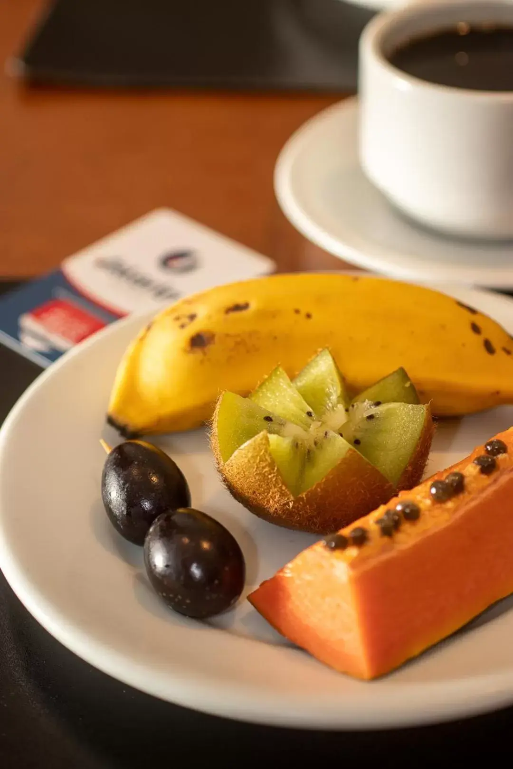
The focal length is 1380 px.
**20 mm of clearance, enough for the kiwi half? (Y/N)**
N.

**Let's figure out how wide the dark purple grape located at (194,563) is. (in mm)**
20 mm.

**From the kiwi half located at (318,445), how far is the dark purple grape located at (194,563) in mm?**
48 mm.

